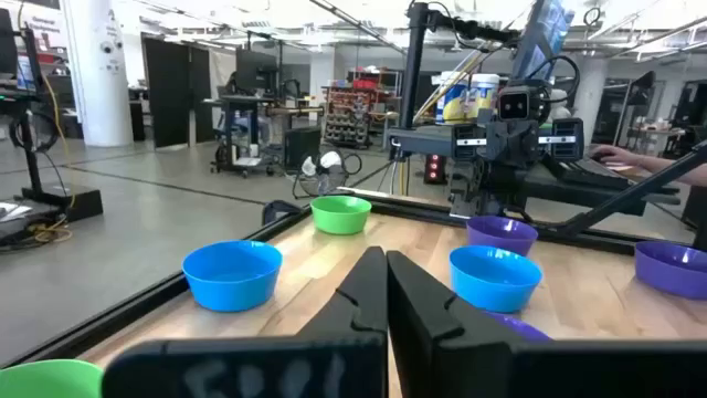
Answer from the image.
**Would the blue bowl at [232, 269] have to move leftward in the picture to reach its centre?**
no

**Which side edge of the image, right or left, would the small bright green plastic bowl at [60, 377] reach first if pushed sideways along the shortest route out?**
left

